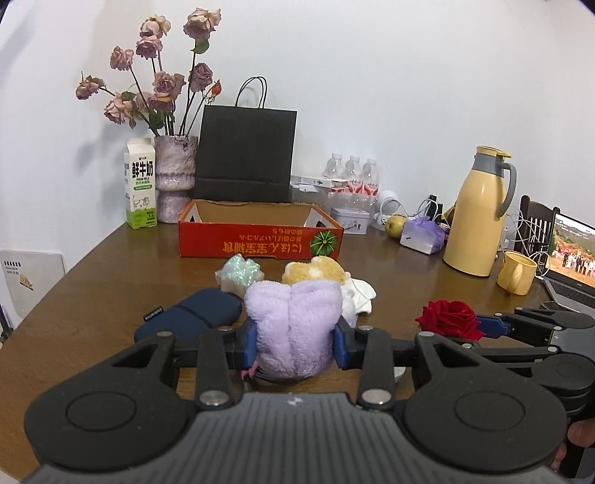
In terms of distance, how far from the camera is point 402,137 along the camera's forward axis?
862mm

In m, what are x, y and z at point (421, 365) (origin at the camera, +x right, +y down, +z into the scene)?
(0.043, 0.040, 0.082)

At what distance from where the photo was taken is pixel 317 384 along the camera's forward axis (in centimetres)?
25.5

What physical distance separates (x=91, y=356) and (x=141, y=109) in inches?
25.09

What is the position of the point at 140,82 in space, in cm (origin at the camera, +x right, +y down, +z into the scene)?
(-47.4, -50.6, 63.8)

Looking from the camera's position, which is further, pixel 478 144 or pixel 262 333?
pixel 478 144

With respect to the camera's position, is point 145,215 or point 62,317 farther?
point 145,215

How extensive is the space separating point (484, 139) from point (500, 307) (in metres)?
0.853

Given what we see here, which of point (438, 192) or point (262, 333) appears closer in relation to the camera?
point (262, 333)

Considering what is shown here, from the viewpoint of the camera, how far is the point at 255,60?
2.273ft

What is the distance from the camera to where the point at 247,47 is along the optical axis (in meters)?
0.671

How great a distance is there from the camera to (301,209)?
755 millimetres

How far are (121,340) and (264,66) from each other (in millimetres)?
795

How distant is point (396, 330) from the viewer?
13.98 inches

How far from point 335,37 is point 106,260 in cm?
89.8

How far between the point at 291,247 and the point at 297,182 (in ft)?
0.916

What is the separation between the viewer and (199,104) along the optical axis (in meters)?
0.707

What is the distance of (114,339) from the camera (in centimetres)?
26.5

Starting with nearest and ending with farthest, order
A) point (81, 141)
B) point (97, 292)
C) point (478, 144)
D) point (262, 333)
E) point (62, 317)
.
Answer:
point (262, 333), point (62, 317), point (97, 292), point (81, 141), point (478, 144)

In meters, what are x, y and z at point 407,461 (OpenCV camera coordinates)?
(0.021, 0.040, 0.037)

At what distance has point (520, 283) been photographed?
1.543 ft

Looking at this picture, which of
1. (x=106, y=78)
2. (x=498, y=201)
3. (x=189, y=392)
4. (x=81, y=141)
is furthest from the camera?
(x=81, y=141)

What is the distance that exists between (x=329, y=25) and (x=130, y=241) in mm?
867
